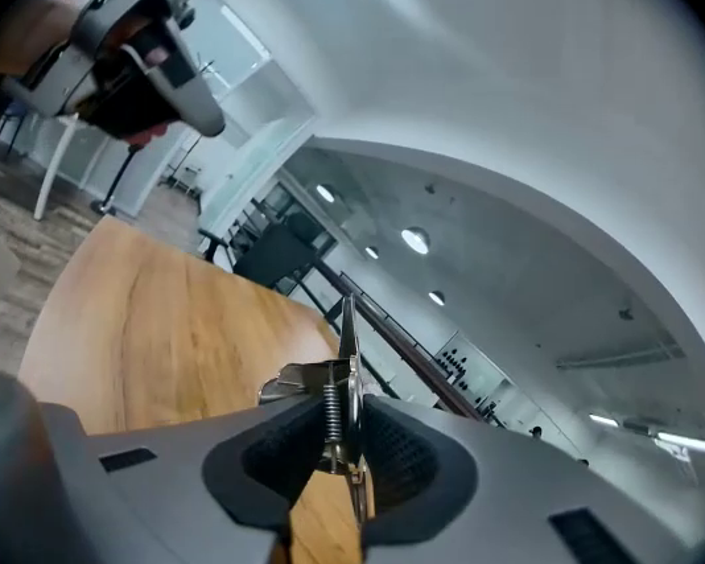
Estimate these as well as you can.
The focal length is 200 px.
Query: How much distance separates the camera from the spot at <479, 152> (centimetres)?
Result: Roughly 145.7 centimetres from the viewpoint.
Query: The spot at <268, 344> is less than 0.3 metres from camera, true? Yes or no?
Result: No.
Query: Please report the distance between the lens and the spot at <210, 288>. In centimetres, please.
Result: Approximately 51.4 centimetres.
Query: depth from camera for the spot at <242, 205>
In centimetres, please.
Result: About 278.9 centimetres.
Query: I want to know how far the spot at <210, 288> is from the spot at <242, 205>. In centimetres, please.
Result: Just about 287.9 centimetres.
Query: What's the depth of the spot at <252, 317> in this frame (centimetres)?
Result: Around 57.8 centimetres.
